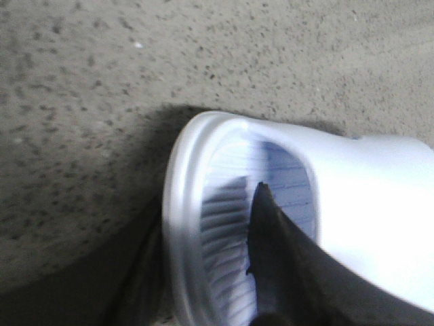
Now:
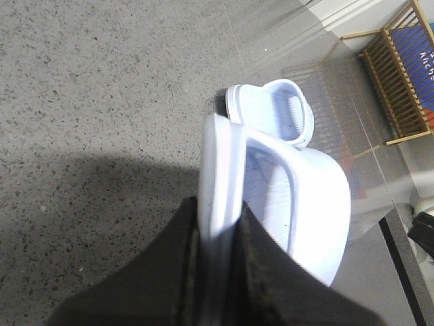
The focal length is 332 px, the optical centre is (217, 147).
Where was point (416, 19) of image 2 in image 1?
out of view
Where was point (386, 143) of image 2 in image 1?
out of view
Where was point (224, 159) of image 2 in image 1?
moved
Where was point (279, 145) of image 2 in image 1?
moved
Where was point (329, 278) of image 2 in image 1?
out of view
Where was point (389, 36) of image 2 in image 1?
out of view
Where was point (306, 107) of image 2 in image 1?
out of view
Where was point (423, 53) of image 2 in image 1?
out of view
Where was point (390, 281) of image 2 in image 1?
out of view
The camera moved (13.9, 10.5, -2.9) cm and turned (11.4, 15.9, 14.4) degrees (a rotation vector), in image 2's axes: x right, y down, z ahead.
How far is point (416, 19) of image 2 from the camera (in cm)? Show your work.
In image 1: out of view, so can't triangulate
Depth ≈ 122.4 cm
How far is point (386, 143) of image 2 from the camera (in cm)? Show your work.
In image 1: out of view, so can't triangulate
Depth ≈ 119.6 cm
